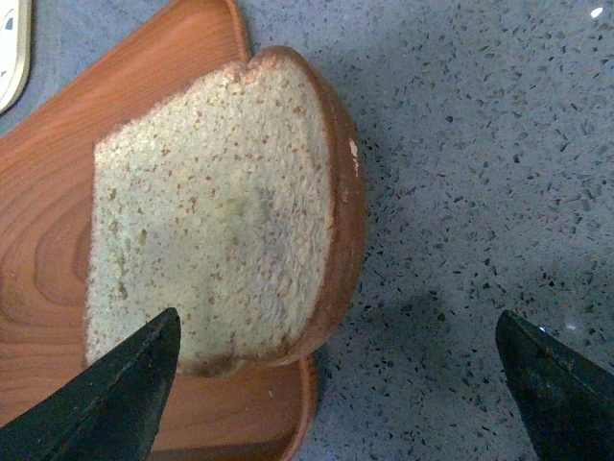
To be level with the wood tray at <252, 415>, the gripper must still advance 0.7 in.
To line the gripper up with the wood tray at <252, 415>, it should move 1.2 in left and 2.6 in down.
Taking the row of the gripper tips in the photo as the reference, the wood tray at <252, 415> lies below it.
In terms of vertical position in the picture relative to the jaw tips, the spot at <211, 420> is further down.
